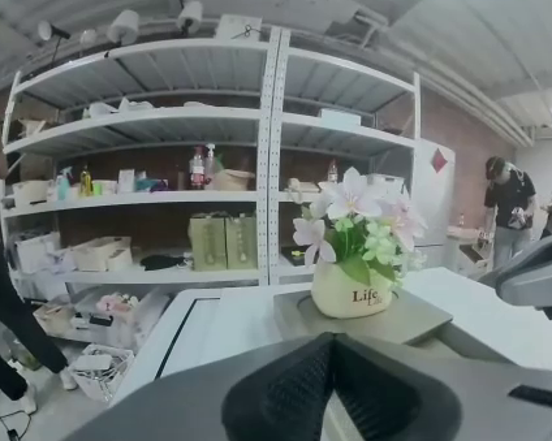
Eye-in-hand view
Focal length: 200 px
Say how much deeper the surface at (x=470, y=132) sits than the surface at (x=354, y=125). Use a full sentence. The distance from the camera to the surface at (x=470, y=132) exceeds that to the surface at (x=354, y=125) by 82.7 cm.
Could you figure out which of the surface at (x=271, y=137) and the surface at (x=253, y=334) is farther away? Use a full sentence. Depth comparison of the surface at (x=271, y=137) and the surface at (x=253, y=334): the farther is the surface at (x=271, y=137).
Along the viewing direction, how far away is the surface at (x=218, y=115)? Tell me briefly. The depth of the surface at (x=218, y=115) is 95.8 cm.
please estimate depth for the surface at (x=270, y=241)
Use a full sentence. The camera is separated from the surface at (x=270, y=241) by 106.8 cm.
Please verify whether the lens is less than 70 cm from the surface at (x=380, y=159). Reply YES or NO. NO
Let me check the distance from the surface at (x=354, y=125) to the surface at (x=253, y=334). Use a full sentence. Measured in 3D, the distance from the surface at (x=354, y=125) to the surface at (x=253, y=334) is 116.6 cm.
